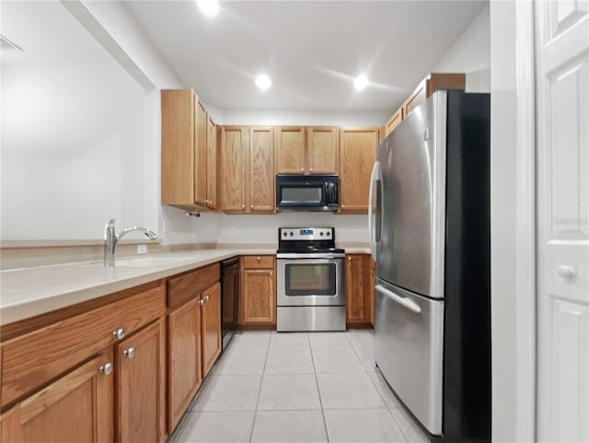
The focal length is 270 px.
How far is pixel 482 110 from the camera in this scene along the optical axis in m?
1.38

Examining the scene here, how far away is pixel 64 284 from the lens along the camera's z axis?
0.81 meters

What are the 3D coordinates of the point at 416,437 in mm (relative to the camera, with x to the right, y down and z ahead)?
(636, 1128, 1423)

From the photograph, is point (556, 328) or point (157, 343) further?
point (157, 343)

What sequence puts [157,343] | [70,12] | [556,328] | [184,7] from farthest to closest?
[184,7] > [70,12] > [157,343] > [556,328]

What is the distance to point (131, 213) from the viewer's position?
2.18 m

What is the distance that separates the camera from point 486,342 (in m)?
1.34

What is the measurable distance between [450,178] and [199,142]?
216 centimetres

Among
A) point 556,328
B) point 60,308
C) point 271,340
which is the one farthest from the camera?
point 271,340

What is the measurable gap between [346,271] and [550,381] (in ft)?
7.46

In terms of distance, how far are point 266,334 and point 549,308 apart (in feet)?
8.40

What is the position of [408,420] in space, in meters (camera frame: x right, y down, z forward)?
(0.65, 1.13, 1.56)

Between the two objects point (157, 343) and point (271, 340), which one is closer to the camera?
point (157, 343)

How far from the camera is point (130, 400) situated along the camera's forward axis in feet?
3.14

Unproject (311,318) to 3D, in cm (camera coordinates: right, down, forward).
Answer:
(19, 106, 298)

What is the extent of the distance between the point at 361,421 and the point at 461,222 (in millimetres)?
1225

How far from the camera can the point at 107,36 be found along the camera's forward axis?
1701 millimetres

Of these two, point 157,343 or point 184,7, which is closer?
point 157,343

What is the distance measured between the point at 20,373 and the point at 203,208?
7.85 ft

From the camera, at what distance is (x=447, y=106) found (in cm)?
136

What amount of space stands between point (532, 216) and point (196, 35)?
246 centimetres

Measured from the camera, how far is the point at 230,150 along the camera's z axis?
3.34 m

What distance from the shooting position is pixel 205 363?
1.80 m
